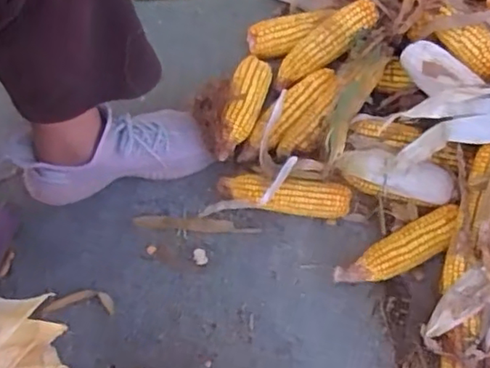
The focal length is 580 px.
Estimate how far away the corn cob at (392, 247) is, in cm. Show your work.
Edge pixels: (336, 281), (460, 214)
Real size ≈ 17.3 cm
Apparent size = √((460 − 336)² + (281 − 214)²) = 141 px
Distance from the camera = focal length × real size ÷ apparent size = 580 × 17.3 ÷ 141 = 71.2 cm
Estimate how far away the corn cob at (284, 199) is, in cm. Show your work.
Edge pixels: (218, 187), (350, 203)
Real size ≈ 17.0 cm
Apparent size = √((350 − 218)² + (203 − 187)²) = 133 px
Distance from the camera = focal length × real size ÷ apparent size = 580 × 17.0 ÷ 133 = 74.1 cm
